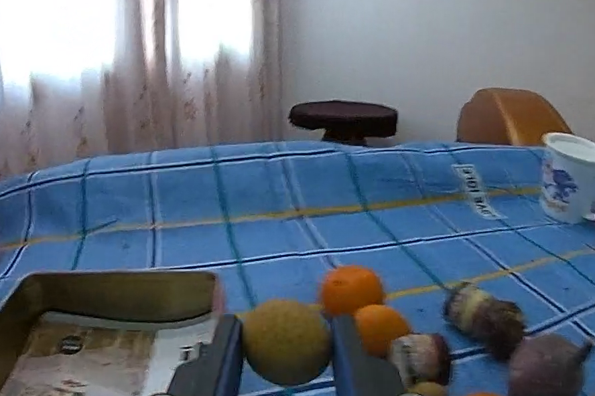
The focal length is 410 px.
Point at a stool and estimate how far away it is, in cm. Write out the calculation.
Location: (342, 118)
Endpoints: (288, 116), (397, 127)
Size in pixels = √((397 − 288)² + (127 − 116)²) = 110 px
Actual size ≈ 59.1 cm
Depth = focal length × actual size ÷ size in pixels = 410 × 59.1 ÷ 110 = 220.3 cm
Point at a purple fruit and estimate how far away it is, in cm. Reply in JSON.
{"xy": [546, 372], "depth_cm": 17.7}
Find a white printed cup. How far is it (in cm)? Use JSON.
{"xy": [569, 176], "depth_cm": 41.3}
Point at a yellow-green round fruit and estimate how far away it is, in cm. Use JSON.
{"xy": [286, 342], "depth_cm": 10.8}
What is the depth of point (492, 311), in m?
0.241
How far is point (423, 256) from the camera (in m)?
0.365
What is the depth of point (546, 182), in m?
0.451
